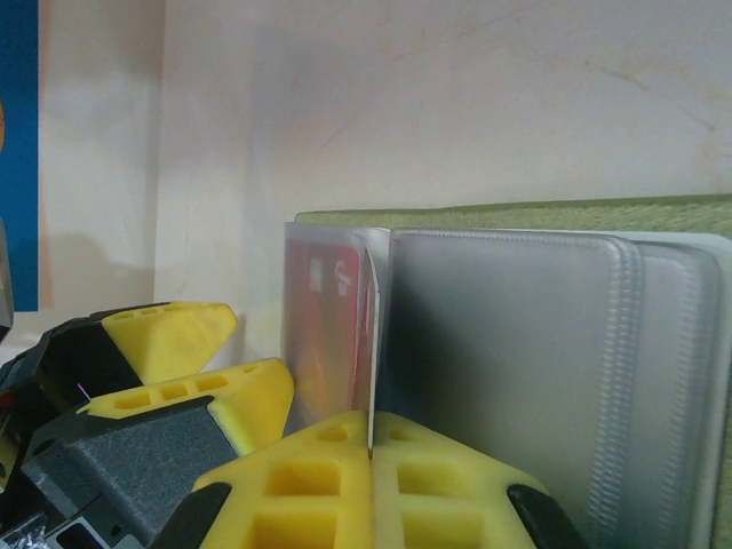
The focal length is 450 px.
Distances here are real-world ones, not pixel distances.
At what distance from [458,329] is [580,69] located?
2.19 inches

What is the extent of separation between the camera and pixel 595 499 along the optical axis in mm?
71

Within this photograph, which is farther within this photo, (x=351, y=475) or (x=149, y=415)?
(x=149, y=415)

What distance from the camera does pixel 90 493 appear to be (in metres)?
0.122

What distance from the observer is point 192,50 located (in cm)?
38.9

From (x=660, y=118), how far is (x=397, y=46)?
0.082 metres

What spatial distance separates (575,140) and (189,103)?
0.389 m

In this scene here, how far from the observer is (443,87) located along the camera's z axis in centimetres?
11.3

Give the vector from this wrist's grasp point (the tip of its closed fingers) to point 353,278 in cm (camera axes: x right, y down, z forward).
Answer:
(-0.4, -3.3, 3.2)

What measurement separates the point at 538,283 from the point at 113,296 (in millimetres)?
624

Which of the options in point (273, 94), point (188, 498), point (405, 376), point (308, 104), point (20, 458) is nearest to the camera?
point (188, 498)

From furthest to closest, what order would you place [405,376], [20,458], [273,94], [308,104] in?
[273,94], [308,104], [20,458], [405,376]

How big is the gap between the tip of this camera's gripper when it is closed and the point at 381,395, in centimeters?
2.7

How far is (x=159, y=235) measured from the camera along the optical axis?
21.06 inches

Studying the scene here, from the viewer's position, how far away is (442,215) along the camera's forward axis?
11.0 cm

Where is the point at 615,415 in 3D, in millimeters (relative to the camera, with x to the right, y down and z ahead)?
(39, 22, 68)

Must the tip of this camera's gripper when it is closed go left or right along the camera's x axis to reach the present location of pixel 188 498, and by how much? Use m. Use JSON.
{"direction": "left", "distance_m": 0.025}

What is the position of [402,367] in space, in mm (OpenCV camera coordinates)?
(10, 23, 113)

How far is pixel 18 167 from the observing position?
0.521 meters

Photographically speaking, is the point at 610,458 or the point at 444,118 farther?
the point at 444,118

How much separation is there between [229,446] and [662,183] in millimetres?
126

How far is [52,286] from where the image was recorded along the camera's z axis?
1.813ft

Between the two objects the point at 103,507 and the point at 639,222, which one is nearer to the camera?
the point at 639,222

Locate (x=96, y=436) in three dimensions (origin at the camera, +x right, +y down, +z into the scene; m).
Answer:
(-0.071, 0.043, 0.118)

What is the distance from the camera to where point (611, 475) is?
6.9cm

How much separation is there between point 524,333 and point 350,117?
10.1cm

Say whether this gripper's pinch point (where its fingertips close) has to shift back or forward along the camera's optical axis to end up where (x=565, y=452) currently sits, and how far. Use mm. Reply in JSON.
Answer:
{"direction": "back", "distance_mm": 19}
